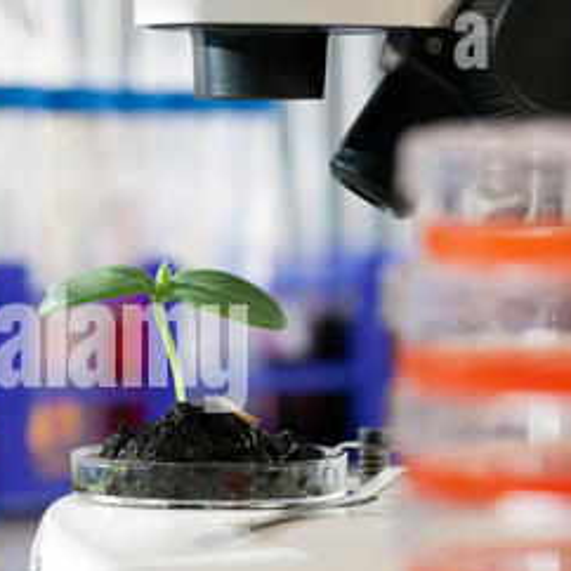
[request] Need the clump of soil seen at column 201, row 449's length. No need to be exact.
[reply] 0.09 m.
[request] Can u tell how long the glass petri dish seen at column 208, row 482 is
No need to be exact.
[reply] 0.09 m.
